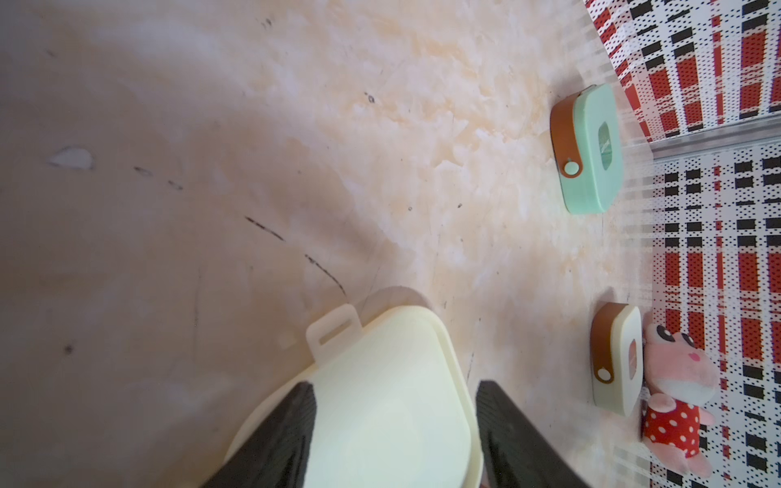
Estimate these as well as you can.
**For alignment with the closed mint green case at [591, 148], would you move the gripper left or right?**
right

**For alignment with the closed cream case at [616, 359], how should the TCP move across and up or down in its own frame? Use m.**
0.236m to the right, 0.149m down

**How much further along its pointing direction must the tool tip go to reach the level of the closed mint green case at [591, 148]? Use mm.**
184mm

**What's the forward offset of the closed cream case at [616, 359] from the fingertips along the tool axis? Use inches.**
5.7in

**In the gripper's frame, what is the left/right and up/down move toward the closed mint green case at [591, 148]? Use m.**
0.171m to the right, 0.048m up

